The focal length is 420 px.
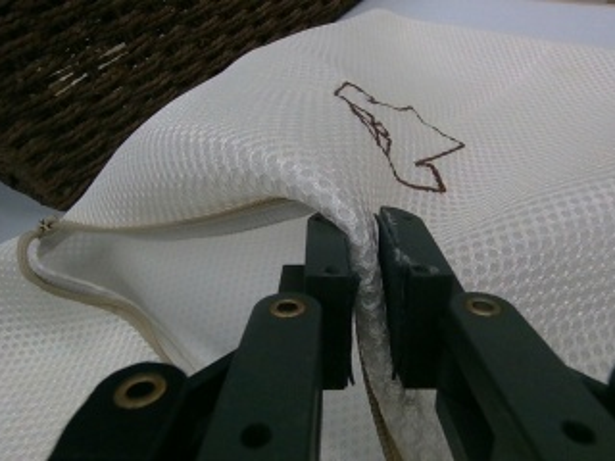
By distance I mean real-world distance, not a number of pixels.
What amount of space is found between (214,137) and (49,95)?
0.157 meters

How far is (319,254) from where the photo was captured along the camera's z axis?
0.085 m

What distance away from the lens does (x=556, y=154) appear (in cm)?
20.1

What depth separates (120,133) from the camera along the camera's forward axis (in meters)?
0.263

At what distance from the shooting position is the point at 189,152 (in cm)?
13.1

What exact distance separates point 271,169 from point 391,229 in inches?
1.32

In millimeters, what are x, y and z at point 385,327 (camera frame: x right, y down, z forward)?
(17, 21, 92)

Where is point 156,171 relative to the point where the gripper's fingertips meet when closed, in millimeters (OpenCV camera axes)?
(-67, -26, 31)

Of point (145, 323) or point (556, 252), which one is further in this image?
point (145, 323)

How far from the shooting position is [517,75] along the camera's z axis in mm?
253

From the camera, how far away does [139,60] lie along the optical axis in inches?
10.10

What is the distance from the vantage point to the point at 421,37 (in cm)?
28.9

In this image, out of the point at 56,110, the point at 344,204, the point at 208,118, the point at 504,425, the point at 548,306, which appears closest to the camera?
the point at 504,425

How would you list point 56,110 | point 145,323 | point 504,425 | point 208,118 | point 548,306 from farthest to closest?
point 56,110, point 145,323, point 208,118, point 548,306, point 504,425

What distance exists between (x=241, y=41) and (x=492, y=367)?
296mm

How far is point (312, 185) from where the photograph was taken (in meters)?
0.098

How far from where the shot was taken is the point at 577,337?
0.118m

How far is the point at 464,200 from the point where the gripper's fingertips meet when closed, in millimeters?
101

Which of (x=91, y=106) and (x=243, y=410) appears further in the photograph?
(x=91, y=106)

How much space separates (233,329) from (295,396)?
107 millimetres

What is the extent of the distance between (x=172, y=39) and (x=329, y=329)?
0.811 feet

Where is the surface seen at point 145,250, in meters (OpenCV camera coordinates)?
(-0.065, 0.008, 0.175)

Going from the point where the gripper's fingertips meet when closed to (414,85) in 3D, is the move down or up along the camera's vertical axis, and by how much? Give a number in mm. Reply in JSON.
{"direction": "up", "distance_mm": 98}

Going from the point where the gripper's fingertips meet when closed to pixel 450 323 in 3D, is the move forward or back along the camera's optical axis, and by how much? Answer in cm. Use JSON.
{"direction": "back", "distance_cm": 4.1}

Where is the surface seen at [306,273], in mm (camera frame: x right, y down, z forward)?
(0, 8, 79)

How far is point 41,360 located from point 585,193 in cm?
21.6

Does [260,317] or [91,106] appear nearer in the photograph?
[260,317]
